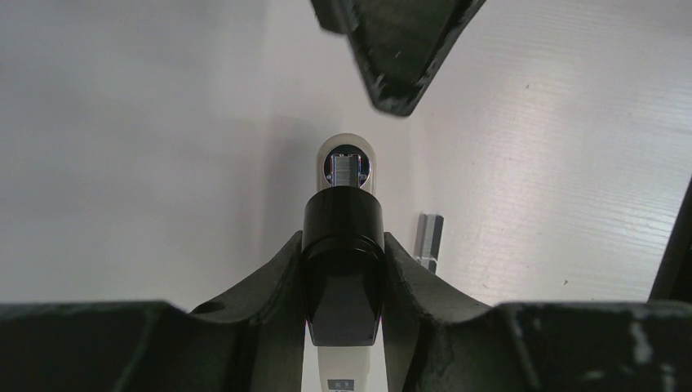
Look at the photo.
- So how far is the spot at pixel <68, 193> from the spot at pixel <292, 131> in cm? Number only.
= 17.6
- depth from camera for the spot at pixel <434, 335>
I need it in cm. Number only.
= 5.1
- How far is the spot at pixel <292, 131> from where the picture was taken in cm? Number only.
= 25.4
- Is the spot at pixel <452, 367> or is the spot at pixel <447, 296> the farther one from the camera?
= spot at pixel <447, 296>
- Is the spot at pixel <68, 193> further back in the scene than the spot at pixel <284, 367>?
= Yes
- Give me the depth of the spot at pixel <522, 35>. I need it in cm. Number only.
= 24.2
